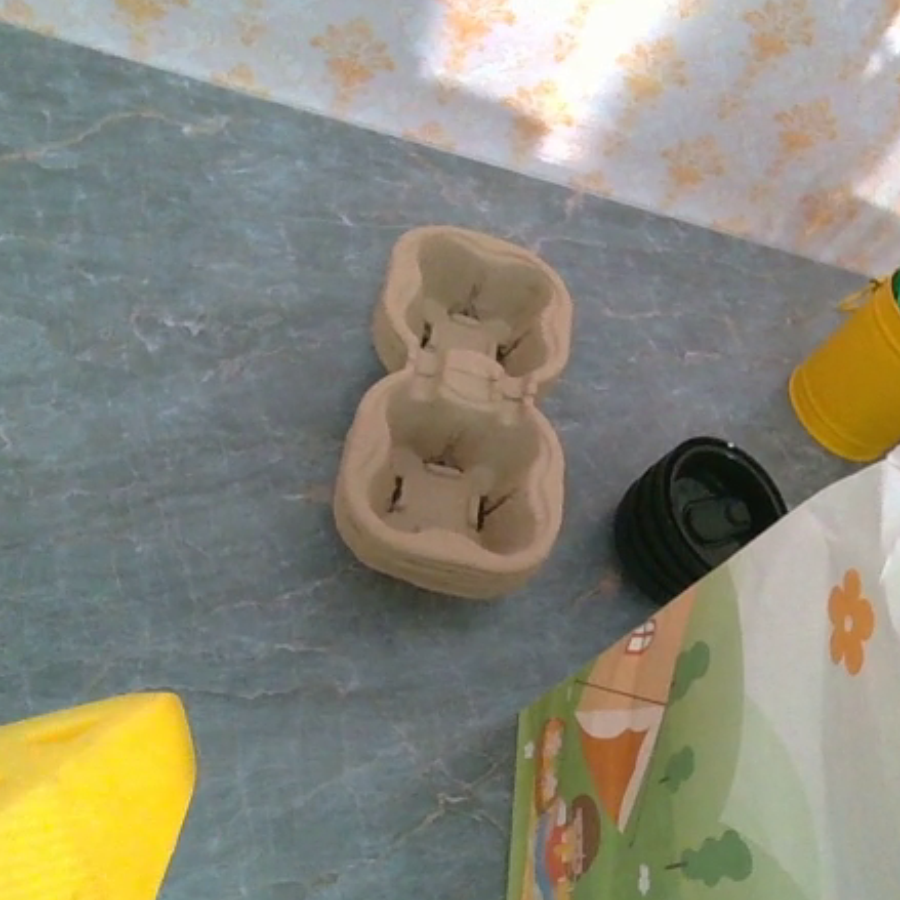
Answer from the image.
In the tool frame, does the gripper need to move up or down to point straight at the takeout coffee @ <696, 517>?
down
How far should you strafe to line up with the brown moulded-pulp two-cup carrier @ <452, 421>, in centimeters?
left 5.1
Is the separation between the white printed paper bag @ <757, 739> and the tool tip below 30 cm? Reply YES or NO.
YES.
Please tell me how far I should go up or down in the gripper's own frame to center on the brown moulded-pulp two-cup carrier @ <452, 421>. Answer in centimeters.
down 10.3
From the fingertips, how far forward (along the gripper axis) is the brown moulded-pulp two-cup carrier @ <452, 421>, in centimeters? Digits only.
30.4
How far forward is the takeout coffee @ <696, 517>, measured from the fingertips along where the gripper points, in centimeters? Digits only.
31.6
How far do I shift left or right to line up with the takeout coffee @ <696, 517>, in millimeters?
right 81
